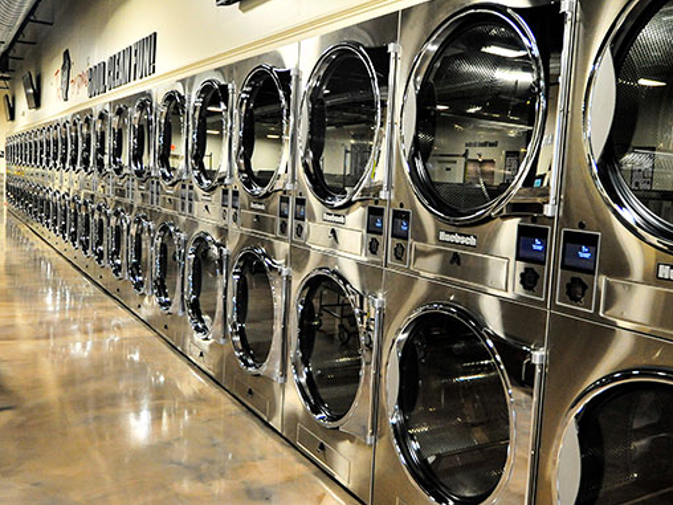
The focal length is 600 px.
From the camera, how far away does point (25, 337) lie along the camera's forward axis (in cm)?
501

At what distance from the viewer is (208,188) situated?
4163 millimetres

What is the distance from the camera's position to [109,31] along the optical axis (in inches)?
287

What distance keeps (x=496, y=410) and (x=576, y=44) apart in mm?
1265

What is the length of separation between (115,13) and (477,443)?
6.62m

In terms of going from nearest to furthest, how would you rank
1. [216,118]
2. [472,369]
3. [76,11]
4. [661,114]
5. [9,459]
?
1. [661,114]
2. [472,369]
3. [9,459]
4. [216,118]
5. [76,11]

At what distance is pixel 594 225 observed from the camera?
1761 mm

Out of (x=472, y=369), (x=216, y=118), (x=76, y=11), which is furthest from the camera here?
(x=76, y=11)

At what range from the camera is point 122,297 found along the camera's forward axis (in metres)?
6.33

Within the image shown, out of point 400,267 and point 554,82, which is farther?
point 400,267

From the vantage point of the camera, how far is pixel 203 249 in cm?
440

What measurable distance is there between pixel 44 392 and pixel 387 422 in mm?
2464

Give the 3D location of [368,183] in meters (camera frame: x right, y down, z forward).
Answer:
(0.14, -0.29, 2.60)

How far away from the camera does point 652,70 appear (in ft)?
5.54

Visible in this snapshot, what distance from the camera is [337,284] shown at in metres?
2.89

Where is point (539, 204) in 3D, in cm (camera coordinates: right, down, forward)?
(62, -15, 190)

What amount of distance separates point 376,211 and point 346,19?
1.01 metres

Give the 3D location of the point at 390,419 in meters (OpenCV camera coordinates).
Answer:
(0.22, 0.69, 2.53)

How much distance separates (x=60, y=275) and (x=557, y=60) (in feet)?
24.4

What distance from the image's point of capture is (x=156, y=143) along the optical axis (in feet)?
16.9

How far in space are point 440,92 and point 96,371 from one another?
321cm

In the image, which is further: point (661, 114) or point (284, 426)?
point (284, 426)
